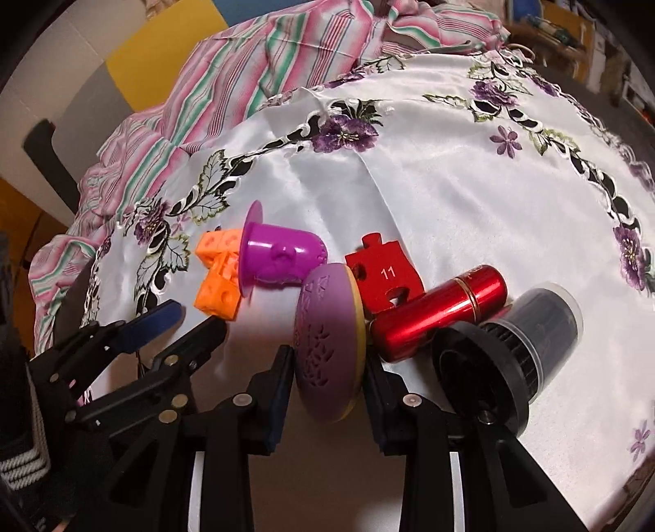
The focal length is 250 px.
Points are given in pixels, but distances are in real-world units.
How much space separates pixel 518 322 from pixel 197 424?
0.392 ft

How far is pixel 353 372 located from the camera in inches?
3.69

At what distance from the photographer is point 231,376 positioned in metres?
0.141

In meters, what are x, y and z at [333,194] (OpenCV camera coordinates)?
(0.005, -0.066, 0.172)

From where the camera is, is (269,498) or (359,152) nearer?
(269,498)

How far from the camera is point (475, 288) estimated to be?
0.103 meters

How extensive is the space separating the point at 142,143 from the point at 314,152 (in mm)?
463

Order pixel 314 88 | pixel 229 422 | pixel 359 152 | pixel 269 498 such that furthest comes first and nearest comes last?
pixel 314 88, pixel 359 152, pixel 269 498, pixel 229 422

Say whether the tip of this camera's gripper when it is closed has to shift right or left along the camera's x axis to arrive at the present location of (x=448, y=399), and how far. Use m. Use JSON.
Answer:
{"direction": "right", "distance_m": 0.057}

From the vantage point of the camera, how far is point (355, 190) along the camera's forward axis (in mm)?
167

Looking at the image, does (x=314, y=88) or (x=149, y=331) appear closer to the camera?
(x=149, y=331)

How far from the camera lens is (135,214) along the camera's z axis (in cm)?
25.6

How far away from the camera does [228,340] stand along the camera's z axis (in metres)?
0.151

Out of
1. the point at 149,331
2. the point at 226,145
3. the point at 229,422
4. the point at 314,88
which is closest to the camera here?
the point at 229,422

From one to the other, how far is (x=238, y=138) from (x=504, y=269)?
0.925 ft

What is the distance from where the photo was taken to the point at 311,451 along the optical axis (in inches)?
4.40

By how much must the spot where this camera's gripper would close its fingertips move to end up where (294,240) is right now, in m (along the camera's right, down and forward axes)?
(-0.017, -0.061, 0.002)

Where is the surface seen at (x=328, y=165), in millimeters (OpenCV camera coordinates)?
(2, -97, 186)

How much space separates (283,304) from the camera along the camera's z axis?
0.496 ft

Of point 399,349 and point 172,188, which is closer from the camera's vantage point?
point 399,349

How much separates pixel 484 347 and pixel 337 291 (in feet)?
0.207

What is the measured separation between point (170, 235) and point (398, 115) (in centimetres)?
24.0

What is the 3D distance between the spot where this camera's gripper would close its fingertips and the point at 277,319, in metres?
0.039

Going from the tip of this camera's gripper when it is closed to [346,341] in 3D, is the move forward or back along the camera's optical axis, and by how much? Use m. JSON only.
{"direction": "back", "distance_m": 0.032}

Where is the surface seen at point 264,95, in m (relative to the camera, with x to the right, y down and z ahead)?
(-0.113, -0.352, 0.357)

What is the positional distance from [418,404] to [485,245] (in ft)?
0.355

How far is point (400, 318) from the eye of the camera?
107 mm
